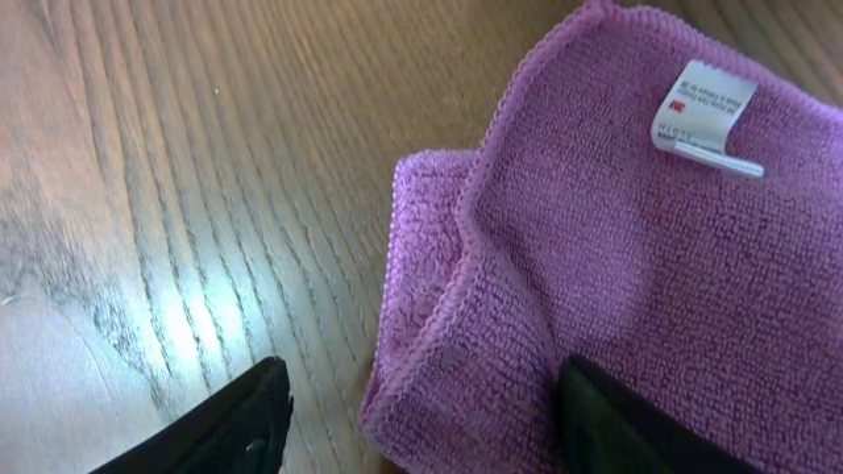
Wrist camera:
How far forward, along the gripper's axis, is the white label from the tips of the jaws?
Around 45 mm
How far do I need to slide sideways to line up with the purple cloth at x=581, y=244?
42 mm to the right
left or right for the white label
Right
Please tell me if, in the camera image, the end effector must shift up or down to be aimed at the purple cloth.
Up
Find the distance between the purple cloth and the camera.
Around 109 mm
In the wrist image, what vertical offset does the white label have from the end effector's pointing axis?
56 mm up
